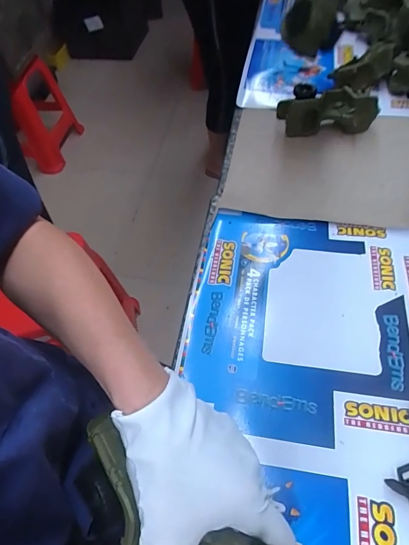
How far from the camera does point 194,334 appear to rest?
0.527 metres

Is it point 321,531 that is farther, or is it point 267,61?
point 267,61

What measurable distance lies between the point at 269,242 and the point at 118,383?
41.5 cm

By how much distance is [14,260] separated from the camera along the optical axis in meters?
0.297

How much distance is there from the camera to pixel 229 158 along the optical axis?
75.1cm

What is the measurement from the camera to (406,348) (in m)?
0.496

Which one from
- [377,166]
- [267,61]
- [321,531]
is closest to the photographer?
[321,531]

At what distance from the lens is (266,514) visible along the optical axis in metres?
0.233

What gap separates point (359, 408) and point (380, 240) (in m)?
0.273

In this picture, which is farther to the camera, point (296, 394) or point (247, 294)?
point (247, 294)

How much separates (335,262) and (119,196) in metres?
1.730

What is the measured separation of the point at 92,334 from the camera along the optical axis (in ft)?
0.862

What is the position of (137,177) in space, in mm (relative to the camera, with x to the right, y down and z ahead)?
(-365, -515, 2023)

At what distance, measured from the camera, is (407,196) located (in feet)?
2.096

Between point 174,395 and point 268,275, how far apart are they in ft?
1.170

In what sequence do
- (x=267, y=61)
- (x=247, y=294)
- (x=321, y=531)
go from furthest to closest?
(x=267, y=61)
(x=247, y=294)
(x=321, y=531)

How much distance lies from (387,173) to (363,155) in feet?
0.220

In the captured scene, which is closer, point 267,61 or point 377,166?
point 377,166

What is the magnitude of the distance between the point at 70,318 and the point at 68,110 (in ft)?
6.235

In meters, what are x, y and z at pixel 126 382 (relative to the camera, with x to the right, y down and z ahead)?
(-0.051, 0.072, 0.244)

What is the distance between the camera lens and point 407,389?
0.465 m

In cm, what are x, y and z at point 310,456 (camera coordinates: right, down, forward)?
(12.2, 21.2, 42.8)

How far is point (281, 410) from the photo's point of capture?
46.2cm
